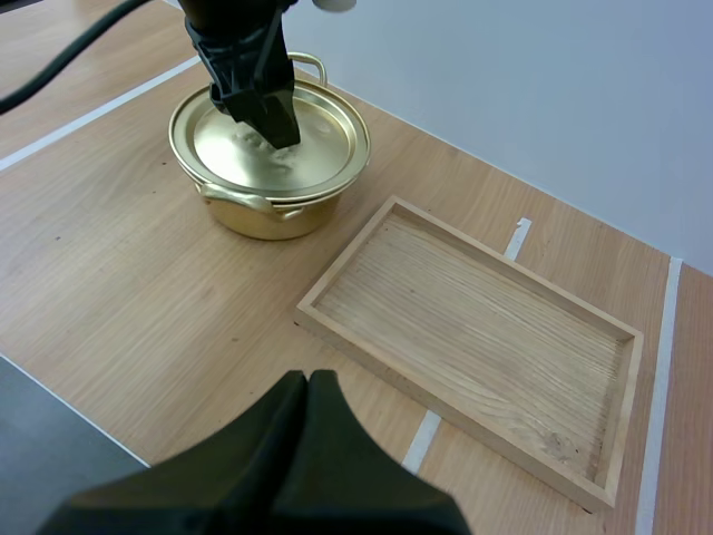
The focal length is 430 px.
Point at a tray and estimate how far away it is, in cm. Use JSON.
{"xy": [474, 323], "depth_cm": 37.6}
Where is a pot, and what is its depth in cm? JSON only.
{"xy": [262, 205], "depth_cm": 31.4}
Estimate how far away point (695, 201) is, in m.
0.43
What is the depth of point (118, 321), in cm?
33.3
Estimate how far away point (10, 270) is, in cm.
34.2
